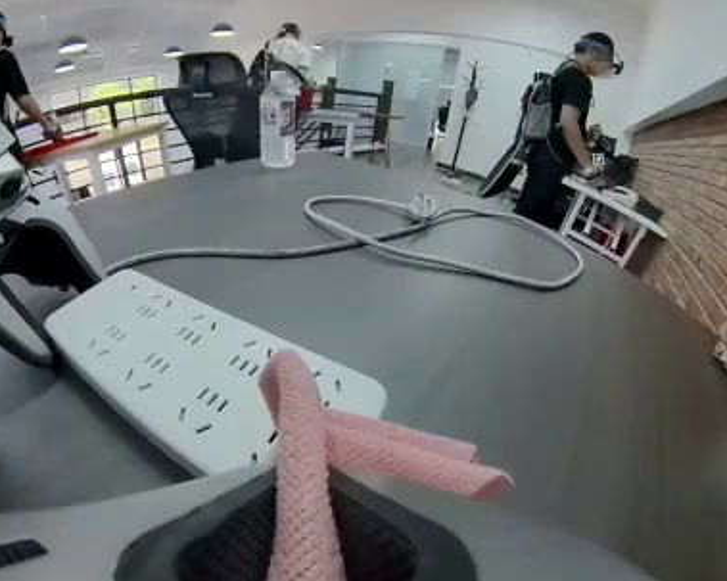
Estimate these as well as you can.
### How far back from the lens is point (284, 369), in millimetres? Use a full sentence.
From where the picture was taken, point (284, 369) is about 104 mm away.

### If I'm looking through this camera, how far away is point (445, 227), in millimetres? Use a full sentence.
Along the camera's viewing axis, point (445, 227) is 435 mm out.

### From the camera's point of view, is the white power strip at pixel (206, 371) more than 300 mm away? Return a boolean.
false

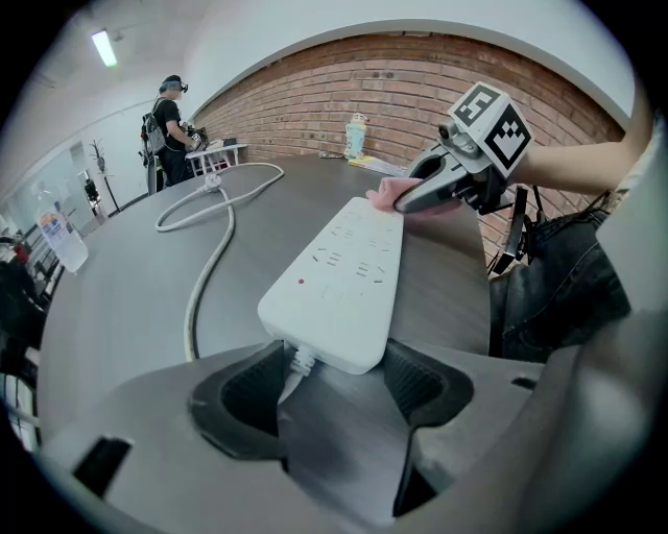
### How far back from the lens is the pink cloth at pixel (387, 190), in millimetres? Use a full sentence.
From where the picture was taken, the pink cloth at pixel (387, 190) is about 189 mm away.

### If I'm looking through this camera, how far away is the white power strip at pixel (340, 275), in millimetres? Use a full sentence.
Along the camera's viewing axis, the white power strip at pixel (340, 275) is 119 mm out.

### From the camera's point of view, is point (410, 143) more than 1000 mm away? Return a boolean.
false

